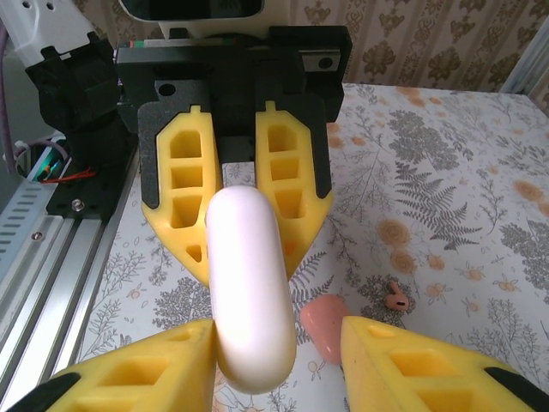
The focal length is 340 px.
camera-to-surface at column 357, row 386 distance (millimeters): 80
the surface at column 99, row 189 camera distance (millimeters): 396
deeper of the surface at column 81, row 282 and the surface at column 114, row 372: surface at column 81, row 282
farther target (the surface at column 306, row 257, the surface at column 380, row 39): surface at column 380, row 39
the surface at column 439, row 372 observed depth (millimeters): 69
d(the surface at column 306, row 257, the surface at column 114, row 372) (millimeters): 312
